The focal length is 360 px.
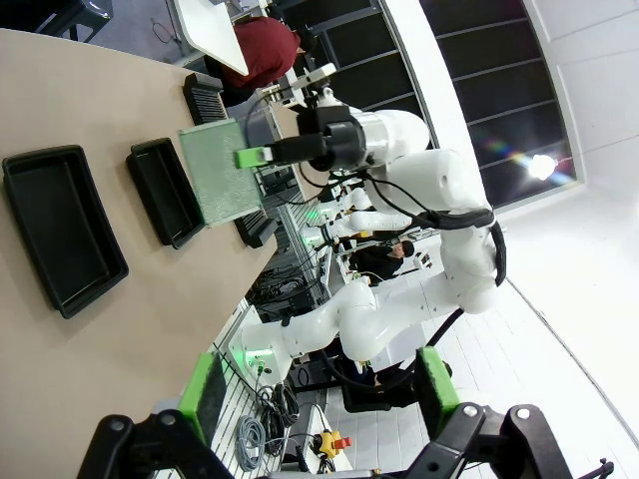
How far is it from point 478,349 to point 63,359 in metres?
3.42

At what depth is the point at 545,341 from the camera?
2.70m

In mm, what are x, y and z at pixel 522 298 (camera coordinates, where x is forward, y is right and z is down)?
(3345, 2125, 571)

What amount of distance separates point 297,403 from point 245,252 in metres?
0.65

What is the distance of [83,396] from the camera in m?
0.32

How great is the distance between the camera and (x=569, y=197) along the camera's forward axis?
4.51 meters

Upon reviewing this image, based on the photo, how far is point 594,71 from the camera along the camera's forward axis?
329.2cm

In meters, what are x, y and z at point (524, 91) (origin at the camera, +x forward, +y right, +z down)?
(4.500, 3.097, -2.318)

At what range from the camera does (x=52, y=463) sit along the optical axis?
0.24 metres

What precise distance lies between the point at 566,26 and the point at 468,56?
1.61 meters

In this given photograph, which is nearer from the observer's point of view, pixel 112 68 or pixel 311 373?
pixel 112 68

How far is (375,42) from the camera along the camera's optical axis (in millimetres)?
4734

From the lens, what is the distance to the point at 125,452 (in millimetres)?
81

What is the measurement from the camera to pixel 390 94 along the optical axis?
4955 mm

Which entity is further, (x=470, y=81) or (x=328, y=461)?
(x=470, y=81)

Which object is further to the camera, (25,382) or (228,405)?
(228,405)

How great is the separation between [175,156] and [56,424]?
1.730ft

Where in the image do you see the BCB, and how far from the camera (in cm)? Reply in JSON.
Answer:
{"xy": [221, 172], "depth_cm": 41.5}
